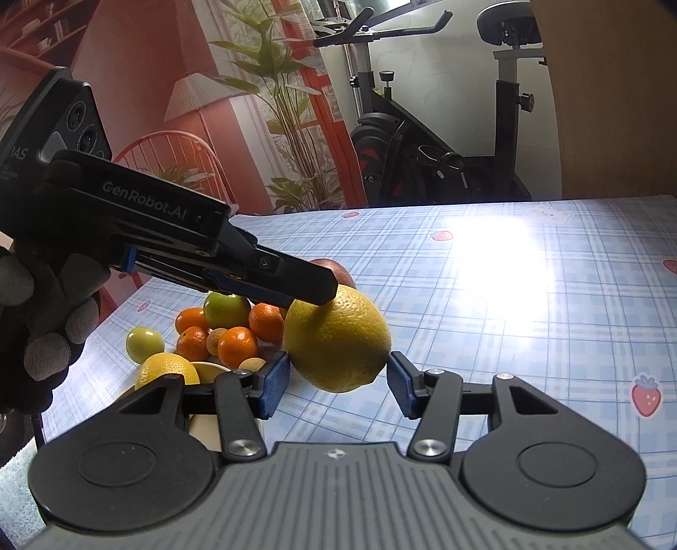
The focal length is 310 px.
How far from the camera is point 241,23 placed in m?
0.802

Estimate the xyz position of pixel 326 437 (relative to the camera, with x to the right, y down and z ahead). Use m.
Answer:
(-0.007, 0.104, 0.191)

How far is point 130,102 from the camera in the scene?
0.713m

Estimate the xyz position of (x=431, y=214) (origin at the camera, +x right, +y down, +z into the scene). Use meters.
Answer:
(0.129, -0.089, 0.412)

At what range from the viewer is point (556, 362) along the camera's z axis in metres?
0.170

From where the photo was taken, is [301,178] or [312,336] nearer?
[312,336]

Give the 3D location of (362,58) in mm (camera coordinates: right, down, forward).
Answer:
(100, -848, 995)

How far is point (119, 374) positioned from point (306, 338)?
337mm

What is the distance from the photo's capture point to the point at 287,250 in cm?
45.8

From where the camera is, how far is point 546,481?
0.128ft

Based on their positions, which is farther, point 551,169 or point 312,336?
point 551,169

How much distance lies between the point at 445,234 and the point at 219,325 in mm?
272

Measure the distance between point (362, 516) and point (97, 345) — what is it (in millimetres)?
553

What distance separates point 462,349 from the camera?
0.213 meters

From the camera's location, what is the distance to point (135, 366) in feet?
1.078

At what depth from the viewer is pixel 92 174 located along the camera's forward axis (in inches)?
3.35

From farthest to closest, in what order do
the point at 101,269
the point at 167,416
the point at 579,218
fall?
1. the point at 579,218
2. the point at 101,269
3. the point at 167,416

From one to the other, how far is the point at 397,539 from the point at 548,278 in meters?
0.271

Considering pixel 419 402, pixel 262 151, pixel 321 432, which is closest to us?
pixel 419 402

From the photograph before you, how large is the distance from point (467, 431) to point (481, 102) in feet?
4.109

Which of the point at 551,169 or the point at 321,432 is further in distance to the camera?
the point at 551,169

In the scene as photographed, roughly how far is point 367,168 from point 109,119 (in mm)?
1036

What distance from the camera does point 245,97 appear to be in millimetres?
918
